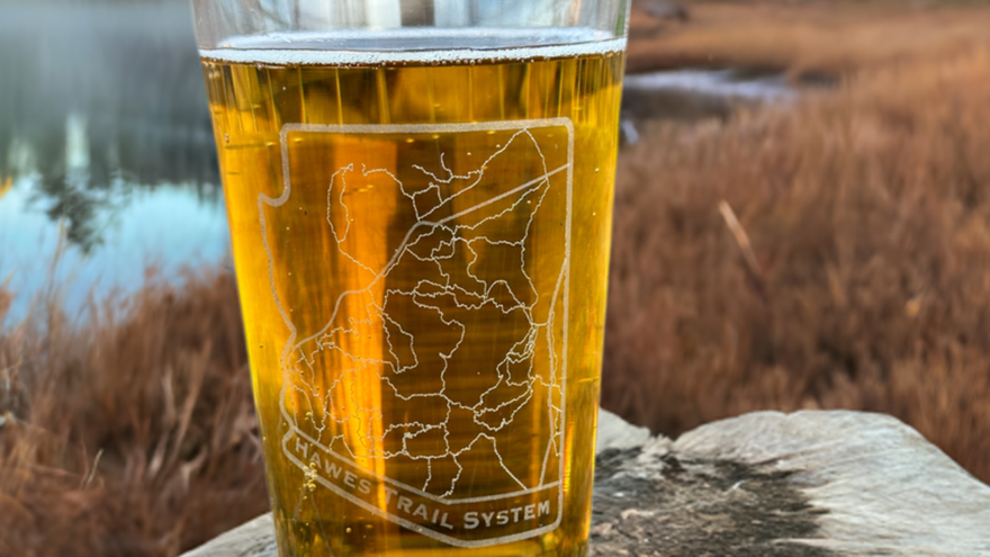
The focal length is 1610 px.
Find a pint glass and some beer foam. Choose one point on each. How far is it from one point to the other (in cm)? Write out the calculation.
Pint glass: at (422, 278), depth ≈ 30.8 cm
Beer foam: at (414, 45), depth ≈ 30.5 cm
Difference across the image ≈ 4.4 cm
Depth difference = 30.8 − 30.5 = 0.3 cm
Straight-line distance = √(difference across the image² + depth difference²) = √(4.4² + 0.3²) = 4.4 cm
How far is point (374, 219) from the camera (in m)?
0.306
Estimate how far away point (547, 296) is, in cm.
31.9
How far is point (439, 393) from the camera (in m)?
0.314
